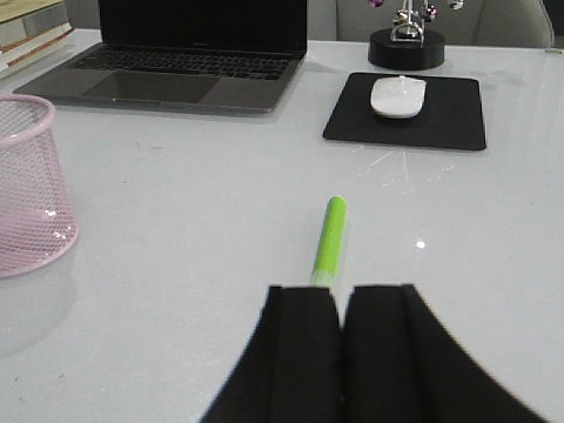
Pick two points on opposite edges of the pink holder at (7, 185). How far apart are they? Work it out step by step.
True span ≈ 12.8 cm
Edges: (18, 95), (18, 275)
Apparent span = 275 - 95 = 180 px
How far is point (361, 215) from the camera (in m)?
0.464
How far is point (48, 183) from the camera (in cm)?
39.7
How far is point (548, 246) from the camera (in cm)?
42.8
